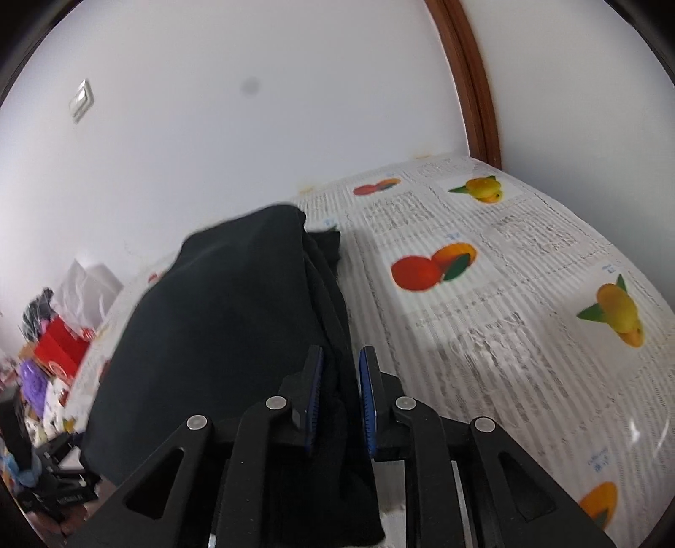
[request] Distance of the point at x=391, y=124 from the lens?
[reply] 45.6 cm
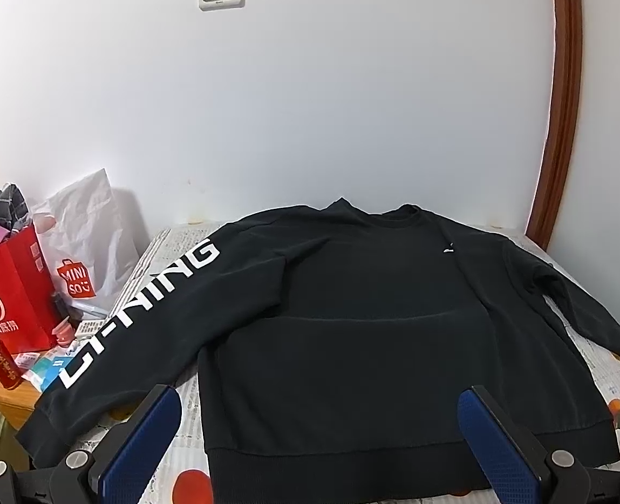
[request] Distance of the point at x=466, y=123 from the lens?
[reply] 66.7 cm
